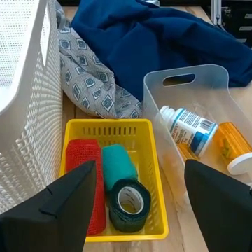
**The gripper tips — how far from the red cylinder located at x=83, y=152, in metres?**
0.166 metres

